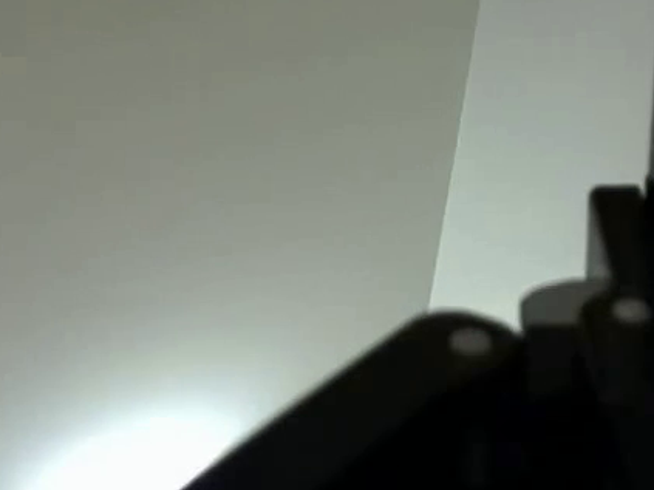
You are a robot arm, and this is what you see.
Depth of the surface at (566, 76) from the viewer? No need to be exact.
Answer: 5 feet
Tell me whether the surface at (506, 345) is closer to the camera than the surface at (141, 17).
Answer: yes
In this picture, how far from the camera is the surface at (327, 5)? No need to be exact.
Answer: 5 feet
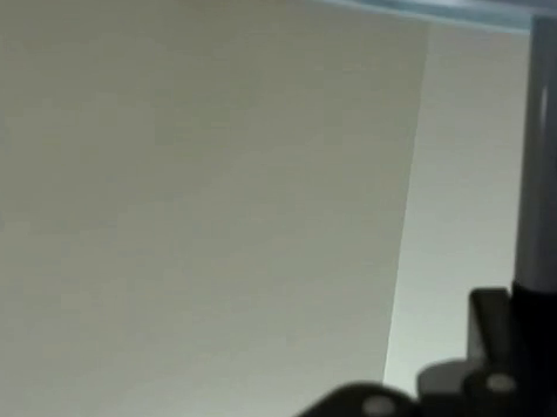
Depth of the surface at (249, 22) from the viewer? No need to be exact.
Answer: 5 feet
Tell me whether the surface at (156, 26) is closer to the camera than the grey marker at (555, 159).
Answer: no
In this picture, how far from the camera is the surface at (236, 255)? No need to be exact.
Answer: 5 feet
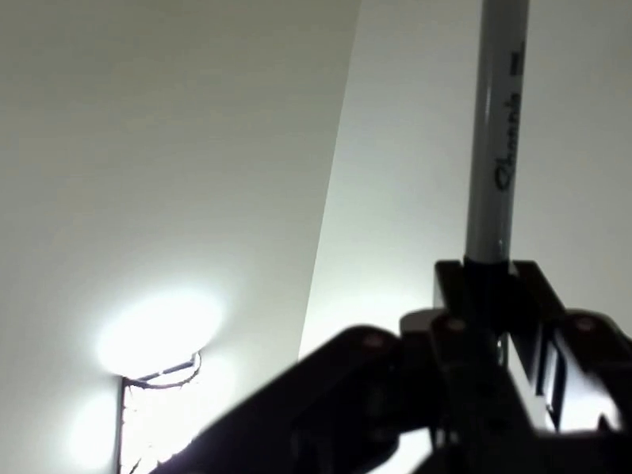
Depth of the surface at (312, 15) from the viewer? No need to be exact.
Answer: 5 feet
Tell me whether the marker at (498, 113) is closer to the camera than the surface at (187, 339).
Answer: yes
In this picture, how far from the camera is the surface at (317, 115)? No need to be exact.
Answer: 5 feet
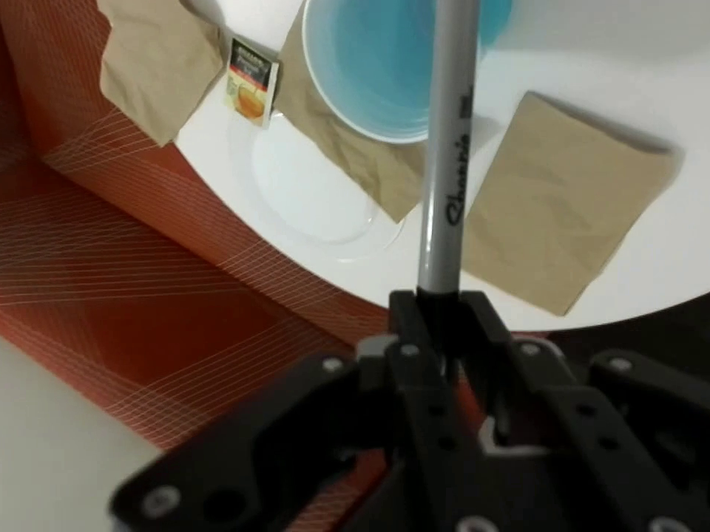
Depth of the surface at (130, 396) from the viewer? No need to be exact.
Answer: 3 feet
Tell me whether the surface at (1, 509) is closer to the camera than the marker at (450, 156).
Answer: no
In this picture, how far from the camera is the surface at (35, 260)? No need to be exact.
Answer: 4 feet
